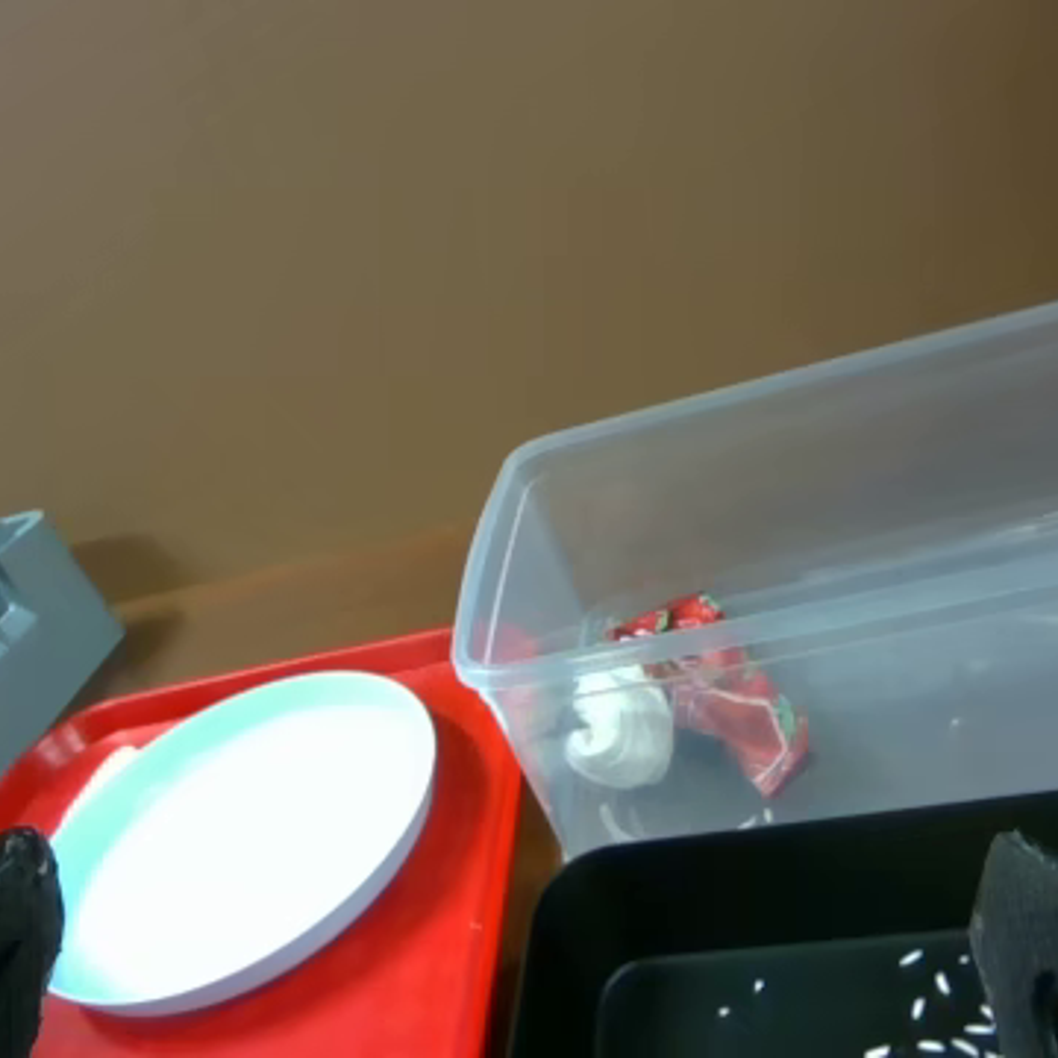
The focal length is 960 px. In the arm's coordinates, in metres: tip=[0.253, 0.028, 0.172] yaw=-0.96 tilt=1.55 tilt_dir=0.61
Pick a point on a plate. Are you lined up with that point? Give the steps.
Plate: pixel (236, 841)
Spot straight below the gripper: below the picture
Error right in the picture ≈ -0.186 m
Error up in the picture ≈ 0.241 m
Picture right, in the arm's axes = (cos(yaw), sin(yaw)) = (cos(-0.96), sin(-0.96)) = (0.574, -0.819)
Picture up, in the arm's axes = (-sin(yaw), cos(yaw)) = (0.819, 0.574)
Move = error right × picture right + error up × picture up = -0.186 × (0.574, -0.819) + 0.241 × (0.819, 0.574) = (0.091, 0.291) m
New position = tip + move = (0.253, 0.028) + (0.091, 0.291) = (0.344, 0.319) m
Length of the move = √(0.091² + 0.291²) = 0.305 m
Lined up (within 0.02 m)? 0.305 ≥ 0.02, so no
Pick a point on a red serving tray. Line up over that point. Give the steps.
Red serving tray: pixel (386, 997)
Spot straight below the gripper: below the picture
Error right in the picture ≈ -0.104 m
Error up in the picture ≈ 0.145 m
Picture right, in the arm's axes = (cos(yaw), sin(yaw)) = (cos(-0.96), sin(-0.96)) = (0.574, -0.819)
Picture up, in the arm's axes = (-sin(yaw), cos(yaw)) = (0.819, 0.574)
Move = error right × picture right + error up × picture up = -0.104 × (0.574, -0.819) + 0.145 × (0.819, 0.574) = (0.059, 0.168) m
New position = tip + move = (0.253, 0.028) + (0.059, 0.168) = (0.312, 0.196) m
Length of the move = √(0.059² + 0.168²) = 0.178 m
Lined up to begin with (within 0.02 m)? 0.178 ≥ 0.02, so no
